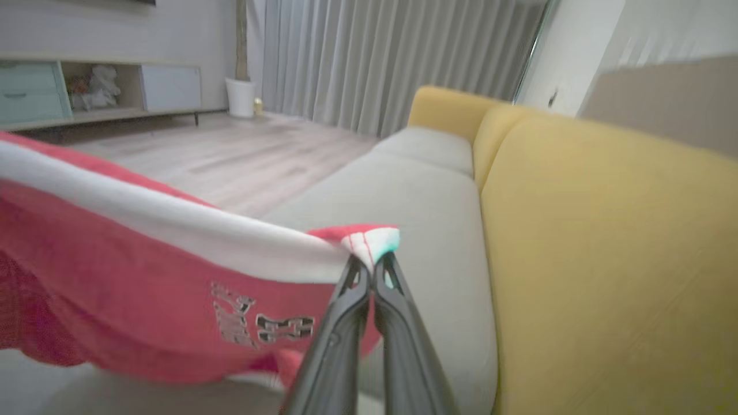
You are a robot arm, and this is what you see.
I want the one farther from the camera, the low cabinet located at x=86, y=91 or the surface at x=345, y=16.
1) the low cabinet located at x=86, y=91
2) the surface at x=345, y=16
-> 2
Tell me which of the white pot located at x=241, y=98 and the pale wood floor located at x=231, y=155 sits nearer to the lens.
1) the pale wood floor
2) the white pot
-> 1
Give the 3D distance separating the low cabinet located at x=86, y=91 and the surface at x=506, y=68.
1) 3.6 m
2) 26.4 m
3) 7.0 m
4) 13.5 m
-> 1
How far is the surface at x=357, y=14 from where the picture was taken?
1) 4.3 m
2) 3.1 m
-> 2
the depth at the surface at x=508, y=92?
1) 3.0 m
2) 1.9 m
3) 0.8 m
4) 1.2 m
-> 1
Need depth of the surface at x=428, y=108 from the camera.
1) 2.4 m
2) 3.7 m
-> 1
